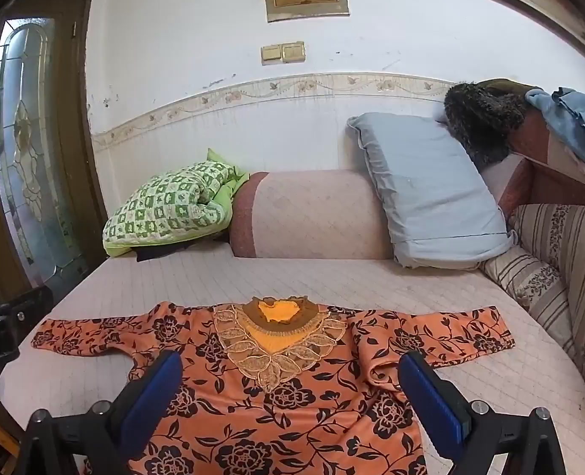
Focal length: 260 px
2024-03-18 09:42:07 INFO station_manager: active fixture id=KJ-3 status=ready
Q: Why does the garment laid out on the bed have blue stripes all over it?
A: It has dark flowers, not blue stripes.
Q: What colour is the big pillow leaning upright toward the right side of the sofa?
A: Pale blue-grey
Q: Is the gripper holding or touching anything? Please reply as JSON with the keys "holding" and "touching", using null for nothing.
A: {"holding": null, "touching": "patterned garment"}
Q: At what distance from the camera does pixel column 329, row 471 appear? Reply in plain English.
A: Measured from the camera, pixel column 329, row 471 is 17.6 cm away.
Q: Tell me the distance from the camera to pixel column 458, row 406. Reply in plain English.
A: The estimated depth of pixel column 458, row 406 from the camera is 6.0 cm.
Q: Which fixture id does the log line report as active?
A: The active fixture id is KJ-3.
Q: Out of pixel column 405, row 341 and the spot located at column 326, row 285, which one is the farther away? Reply in plain English.
A: Between pixel column 405, row 341 and the spot located at column 326, row 285, the one lying at greater depth is the spot located at column 326, row 285.
Q: What depth would a depth sensor at the camera report for pixel column 370, row 448? Reply in plain English.
A: Pixel column 370, row 448 is at a depth of 19.8 cm.
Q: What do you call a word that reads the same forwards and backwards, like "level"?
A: A word that reads the same both ways is called a palindrome.
